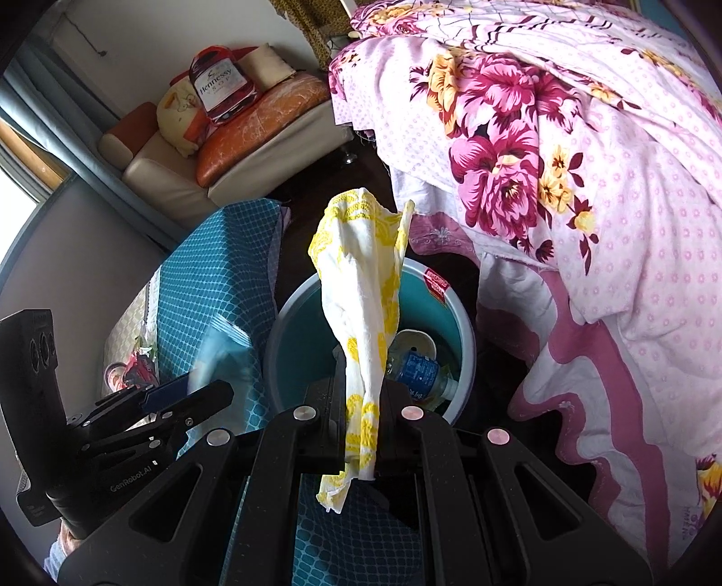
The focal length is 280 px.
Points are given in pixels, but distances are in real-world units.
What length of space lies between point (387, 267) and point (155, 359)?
0.405m

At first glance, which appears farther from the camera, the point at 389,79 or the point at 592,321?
the point at 389,79

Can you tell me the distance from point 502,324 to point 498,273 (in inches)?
4.91

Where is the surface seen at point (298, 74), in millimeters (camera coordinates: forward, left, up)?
(1027, 282, 1054)

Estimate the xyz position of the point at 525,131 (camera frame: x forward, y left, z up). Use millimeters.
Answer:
(168, -138, 131)

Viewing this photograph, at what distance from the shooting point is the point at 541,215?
192 millimetres

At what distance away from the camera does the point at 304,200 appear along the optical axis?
1.192 m

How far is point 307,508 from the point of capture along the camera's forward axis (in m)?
0.176

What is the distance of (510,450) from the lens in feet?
0.190

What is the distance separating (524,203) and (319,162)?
1202 mm

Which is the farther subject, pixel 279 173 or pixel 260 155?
pixel 279 173

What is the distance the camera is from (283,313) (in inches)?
13.12

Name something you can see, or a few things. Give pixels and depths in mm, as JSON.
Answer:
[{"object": "blue label", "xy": [417, 370], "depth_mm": 345}, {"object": "floral pink bedspread", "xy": [564, 158], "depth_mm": 146}]

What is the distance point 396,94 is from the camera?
0.304 m

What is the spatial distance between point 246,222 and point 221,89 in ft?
3.330

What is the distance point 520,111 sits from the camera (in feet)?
0.549

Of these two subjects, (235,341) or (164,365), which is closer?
(235,341)

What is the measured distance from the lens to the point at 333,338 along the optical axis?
0.415 metres
